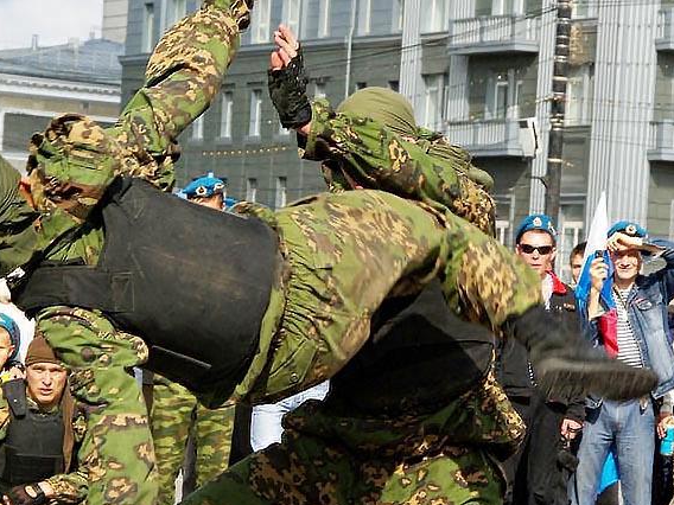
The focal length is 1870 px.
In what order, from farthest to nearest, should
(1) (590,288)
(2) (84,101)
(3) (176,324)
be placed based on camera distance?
(2) (84,101)
(1) (590,288)
(3) (176,324)

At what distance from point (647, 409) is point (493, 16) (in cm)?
3659

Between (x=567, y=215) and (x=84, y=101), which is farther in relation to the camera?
(x=84, y=101)

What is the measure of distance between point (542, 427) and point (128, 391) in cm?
542

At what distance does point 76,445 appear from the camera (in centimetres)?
869

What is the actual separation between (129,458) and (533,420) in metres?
5.41

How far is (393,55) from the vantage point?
49.7 meters

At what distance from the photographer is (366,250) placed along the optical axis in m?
5.08

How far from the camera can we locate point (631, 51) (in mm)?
42663

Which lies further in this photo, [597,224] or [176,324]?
[597,224]

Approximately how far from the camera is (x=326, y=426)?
5728 millimetres

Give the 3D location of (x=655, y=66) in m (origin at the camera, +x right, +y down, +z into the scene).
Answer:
(7.32, -4.27, 42.97)

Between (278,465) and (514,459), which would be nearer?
(278,465)

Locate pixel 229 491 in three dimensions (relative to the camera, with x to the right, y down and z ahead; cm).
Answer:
(-33, 74, 574)

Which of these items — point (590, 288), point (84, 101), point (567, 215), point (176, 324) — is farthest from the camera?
point (84, 101)

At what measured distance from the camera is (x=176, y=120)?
5.38m

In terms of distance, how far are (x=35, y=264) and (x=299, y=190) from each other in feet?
153

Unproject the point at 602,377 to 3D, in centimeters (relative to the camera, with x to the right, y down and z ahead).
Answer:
(71, 34, 501)

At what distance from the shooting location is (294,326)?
5.04m

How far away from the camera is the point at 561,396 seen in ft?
16.7

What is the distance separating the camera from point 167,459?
9159 mm

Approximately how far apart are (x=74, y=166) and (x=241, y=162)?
48.8 m

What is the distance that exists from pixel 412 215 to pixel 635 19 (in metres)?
38.4
